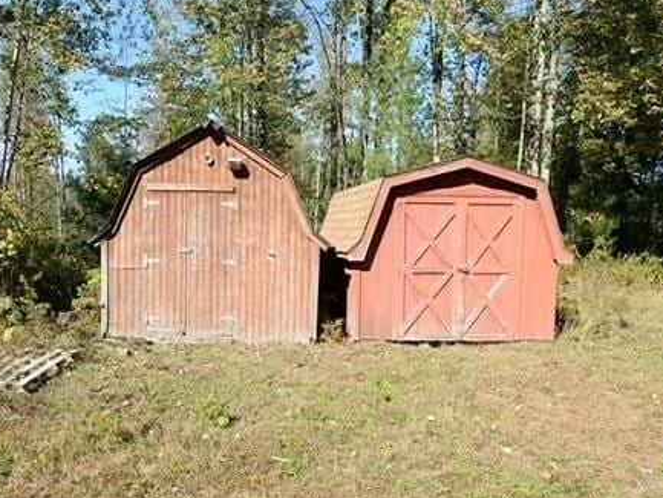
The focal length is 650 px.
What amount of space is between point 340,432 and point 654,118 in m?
16.4

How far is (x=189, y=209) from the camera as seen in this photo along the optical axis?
991 cm

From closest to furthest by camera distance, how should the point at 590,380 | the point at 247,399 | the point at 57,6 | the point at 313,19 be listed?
the point at 247,399
the point at 590,380
the point at 57,6
the point at 313,19

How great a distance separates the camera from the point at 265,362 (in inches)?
340

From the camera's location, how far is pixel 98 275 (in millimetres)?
12187

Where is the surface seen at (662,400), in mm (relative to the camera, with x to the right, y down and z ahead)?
(3590, 1667, 7418)

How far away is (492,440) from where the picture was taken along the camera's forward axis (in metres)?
5.90

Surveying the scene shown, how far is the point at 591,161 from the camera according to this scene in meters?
20.5

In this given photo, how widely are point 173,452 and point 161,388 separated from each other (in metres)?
1.98

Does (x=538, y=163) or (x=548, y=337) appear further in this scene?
(x=538, y=163)

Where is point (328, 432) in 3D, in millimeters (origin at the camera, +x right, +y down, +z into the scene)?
(-31, 1660, 5827)

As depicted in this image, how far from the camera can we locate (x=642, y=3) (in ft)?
58.8

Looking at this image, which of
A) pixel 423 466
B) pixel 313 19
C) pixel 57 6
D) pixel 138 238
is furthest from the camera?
pixel 313 19

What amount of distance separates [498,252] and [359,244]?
224cm

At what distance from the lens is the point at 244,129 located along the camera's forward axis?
782 inches

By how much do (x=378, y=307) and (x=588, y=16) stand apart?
12408 mm

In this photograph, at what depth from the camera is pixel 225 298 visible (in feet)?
32.6

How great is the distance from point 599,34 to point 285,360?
14.6 meters

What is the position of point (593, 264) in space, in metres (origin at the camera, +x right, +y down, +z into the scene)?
(6.71, 0.42, 17.56)

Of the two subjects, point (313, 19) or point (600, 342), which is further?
point (313, 19)

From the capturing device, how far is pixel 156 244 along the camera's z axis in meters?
9.81

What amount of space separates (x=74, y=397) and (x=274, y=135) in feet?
49.1

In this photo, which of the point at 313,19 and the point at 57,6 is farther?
the point at 313,19
